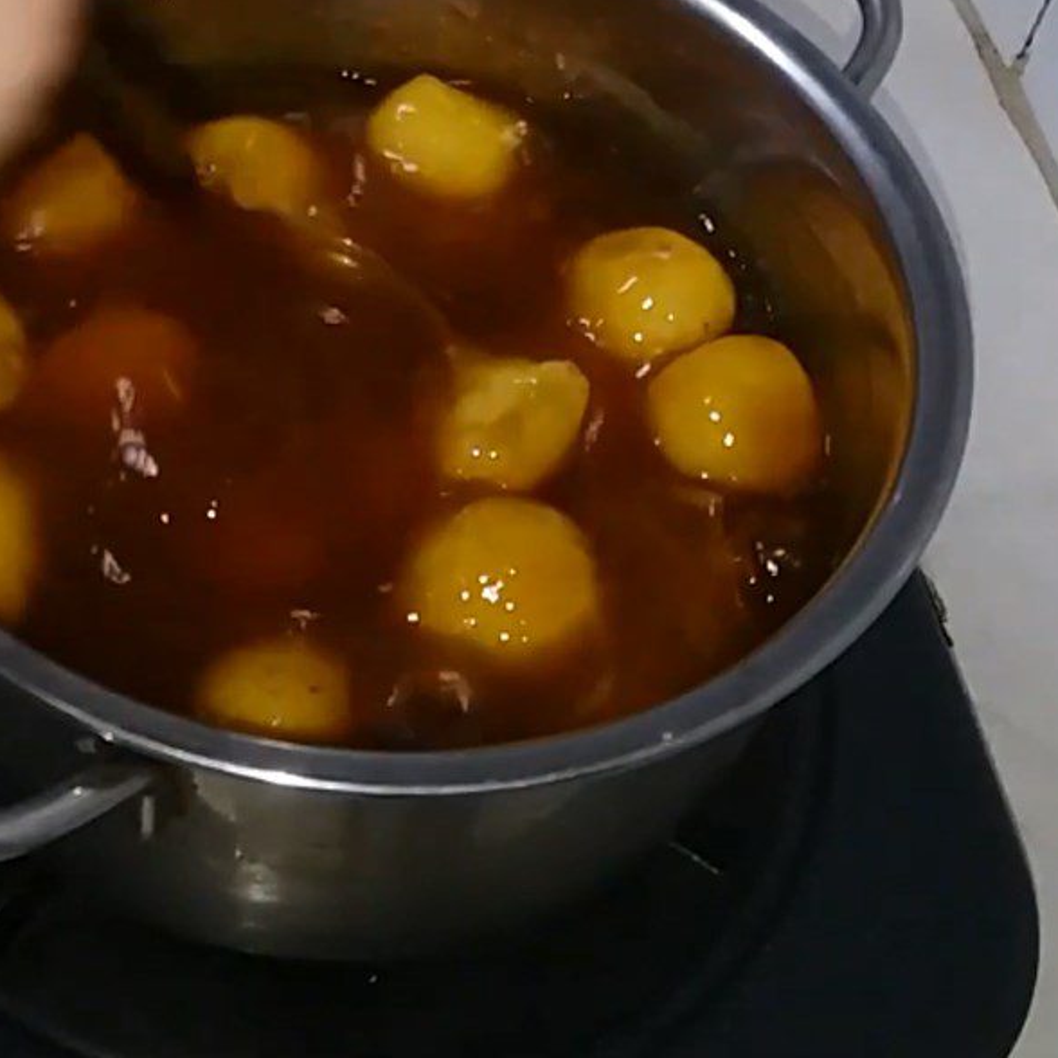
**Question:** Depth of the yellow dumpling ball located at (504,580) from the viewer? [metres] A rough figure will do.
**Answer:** roughly 0.72 m

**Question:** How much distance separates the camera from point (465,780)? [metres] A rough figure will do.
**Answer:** roughly 0.62 m

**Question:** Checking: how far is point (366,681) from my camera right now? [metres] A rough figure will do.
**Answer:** roughly 0.72 m

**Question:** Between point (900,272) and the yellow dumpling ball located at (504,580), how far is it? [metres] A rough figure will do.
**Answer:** roughly 0.11 m

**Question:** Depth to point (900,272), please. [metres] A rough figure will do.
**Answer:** roughly 0.73 m

